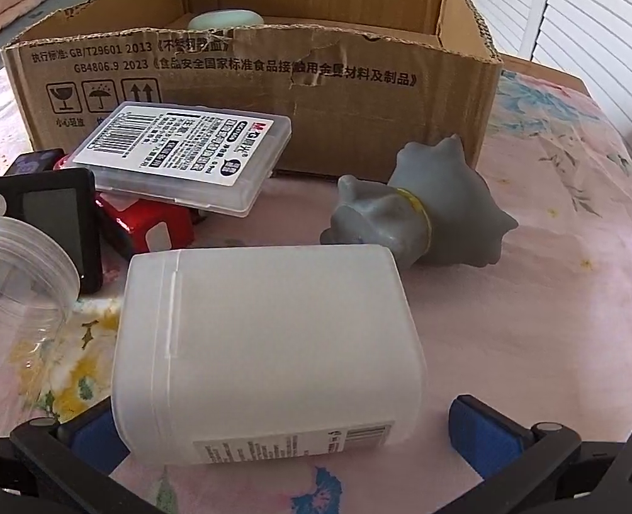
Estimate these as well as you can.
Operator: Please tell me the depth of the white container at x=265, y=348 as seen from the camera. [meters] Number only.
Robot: 0.118
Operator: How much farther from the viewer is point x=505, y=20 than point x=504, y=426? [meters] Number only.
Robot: 0.758
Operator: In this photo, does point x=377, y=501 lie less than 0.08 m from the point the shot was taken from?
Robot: no
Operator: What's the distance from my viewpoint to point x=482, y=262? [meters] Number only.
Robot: 0.180
